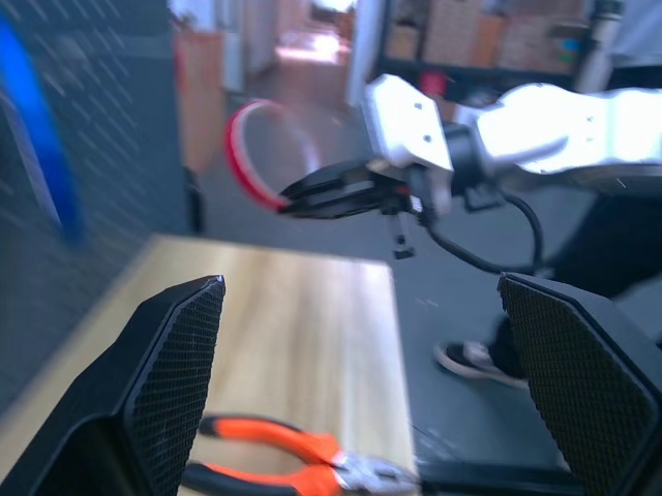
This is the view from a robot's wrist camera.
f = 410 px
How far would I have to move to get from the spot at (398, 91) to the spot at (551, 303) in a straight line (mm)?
Roughly 171 millimeters
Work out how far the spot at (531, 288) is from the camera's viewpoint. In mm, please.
Roughly 91 millimeters
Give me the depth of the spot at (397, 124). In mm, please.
Roughly 214 millimeters
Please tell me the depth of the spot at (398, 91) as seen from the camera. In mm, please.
Roughly 222 millimeters
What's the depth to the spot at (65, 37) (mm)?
Roughly 300 millimeters
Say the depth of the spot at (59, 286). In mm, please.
Roughly 324 millimeters
